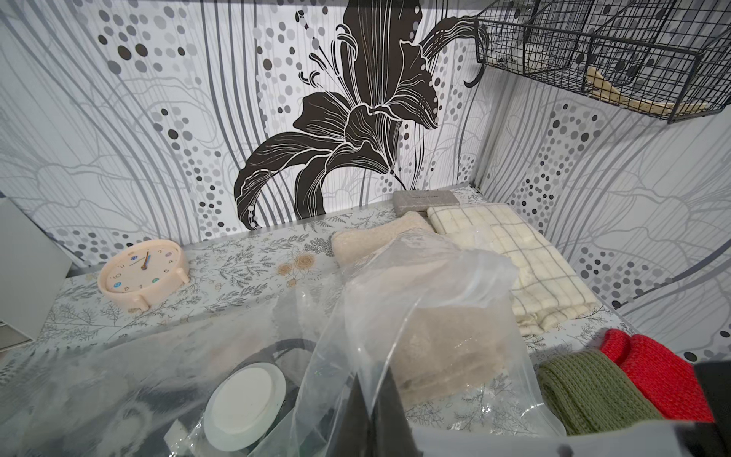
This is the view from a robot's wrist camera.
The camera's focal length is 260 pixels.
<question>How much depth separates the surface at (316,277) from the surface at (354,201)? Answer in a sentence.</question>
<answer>Relative to the surface at (316,277), the surface at (354,201) is further back by 18 cm.</answer>
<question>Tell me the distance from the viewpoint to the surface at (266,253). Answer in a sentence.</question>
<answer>The camera is separated from the surface at (266,253) by 54 cm.</answer>
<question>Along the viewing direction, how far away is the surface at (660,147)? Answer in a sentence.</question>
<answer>The range from the camera to the surface at (660,147) is 43 cm.</answer>
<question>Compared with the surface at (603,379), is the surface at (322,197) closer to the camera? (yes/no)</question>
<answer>no</answer>
